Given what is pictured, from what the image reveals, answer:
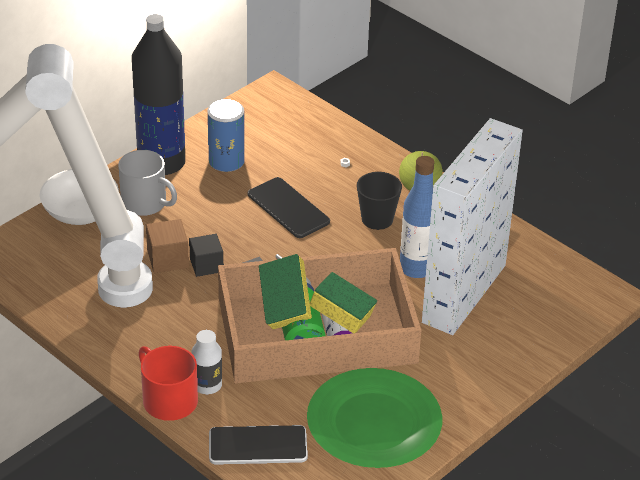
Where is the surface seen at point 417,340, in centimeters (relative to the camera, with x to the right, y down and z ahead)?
(15.6, 16.1, 276.2)

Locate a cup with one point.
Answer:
[378, 199]

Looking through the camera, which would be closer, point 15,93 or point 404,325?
point 15,93

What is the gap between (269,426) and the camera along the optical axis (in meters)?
2.675

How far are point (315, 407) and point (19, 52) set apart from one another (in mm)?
827

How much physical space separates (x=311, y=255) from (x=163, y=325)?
11.91 inches

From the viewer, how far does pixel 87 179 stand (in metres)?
2.714

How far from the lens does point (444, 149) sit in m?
4.325

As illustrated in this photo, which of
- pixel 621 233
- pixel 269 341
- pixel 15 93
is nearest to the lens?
pixel 15 93

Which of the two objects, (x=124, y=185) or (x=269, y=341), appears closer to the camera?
(x=269, y=341)

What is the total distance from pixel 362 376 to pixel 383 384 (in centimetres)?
3.6

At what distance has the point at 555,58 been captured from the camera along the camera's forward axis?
4429 millimetres

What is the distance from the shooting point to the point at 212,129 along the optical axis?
10.163ft

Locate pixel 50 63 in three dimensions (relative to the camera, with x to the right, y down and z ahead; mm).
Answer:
(-402, -263, 2579)

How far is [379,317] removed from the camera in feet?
9.421

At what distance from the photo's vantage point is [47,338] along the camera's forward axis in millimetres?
2821

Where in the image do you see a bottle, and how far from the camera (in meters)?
(208,362), 2.688 meters

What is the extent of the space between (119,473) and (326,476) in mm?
989

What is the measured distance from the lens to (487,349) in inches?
111.22
